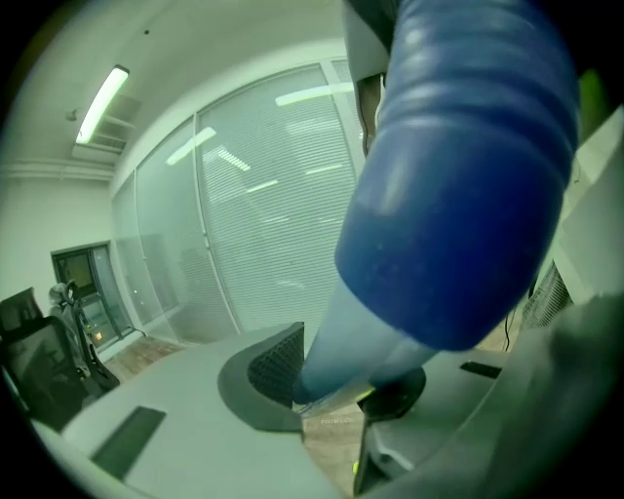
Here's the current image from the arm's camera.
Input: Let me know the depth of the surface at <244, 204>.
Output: 0.996 m
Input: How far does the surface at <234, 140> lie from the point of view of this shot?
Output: 0.912 m
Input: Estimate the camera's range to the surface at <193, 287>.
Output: 1.191 m
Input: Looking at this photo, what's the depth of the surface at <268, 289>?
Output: 1.104 m
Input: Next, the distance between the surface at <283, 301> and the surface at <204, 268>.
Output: 0.786 m
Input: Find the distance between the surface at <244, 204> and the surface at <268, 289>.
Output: 0.682 m
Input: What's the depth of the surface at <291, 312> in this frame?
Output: 1.122 m
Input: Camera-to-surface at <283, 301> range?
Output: 1.110 m
